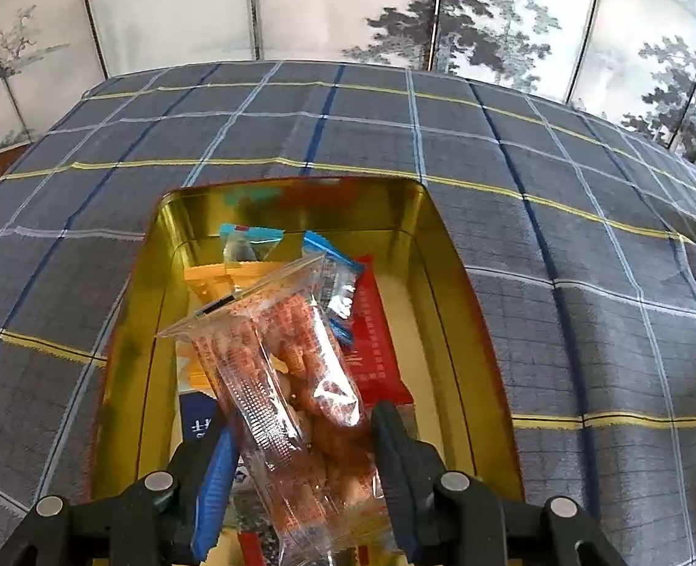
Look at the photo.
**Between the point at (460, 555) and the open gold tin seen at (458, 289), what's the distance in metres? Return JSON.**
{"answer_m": 0.161}

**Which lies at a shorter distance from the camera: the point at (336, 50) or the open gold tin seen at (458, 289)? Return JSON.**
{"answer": "open gold tin seen at (458, 289)"}

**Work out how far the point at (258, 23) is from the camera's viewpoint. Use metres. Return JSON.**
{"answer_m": 0.876}

